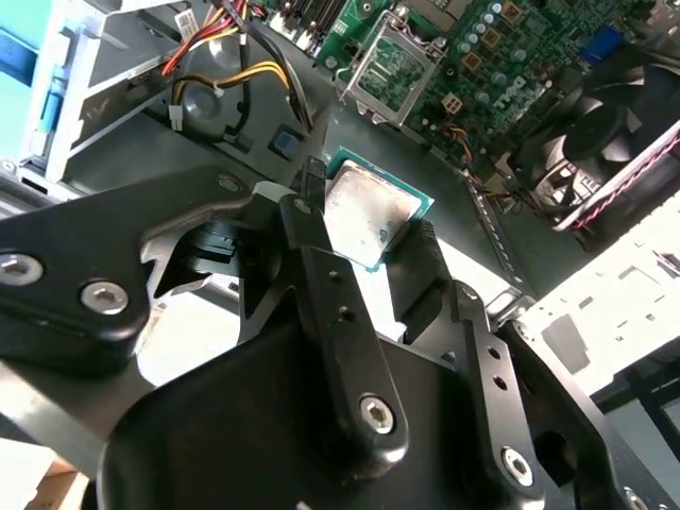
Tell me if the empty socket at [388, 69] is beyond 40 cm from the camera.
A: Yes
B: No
B

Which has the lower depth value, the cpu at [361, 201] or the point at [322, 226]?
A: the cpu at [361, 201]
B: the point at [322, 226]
B

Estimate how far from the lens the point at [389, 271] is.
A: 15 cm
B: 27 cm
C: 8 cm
A

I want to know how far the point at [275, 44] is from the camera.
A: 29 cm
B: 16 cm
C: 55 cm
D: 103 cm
A

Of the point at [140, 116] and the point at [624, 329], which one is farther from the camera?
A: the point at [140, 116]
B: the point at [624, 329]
B

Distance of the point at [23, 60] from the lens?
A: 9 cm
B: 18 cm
B

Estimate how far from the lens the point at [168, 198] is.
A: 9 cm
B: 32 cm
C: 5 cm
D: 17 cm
A

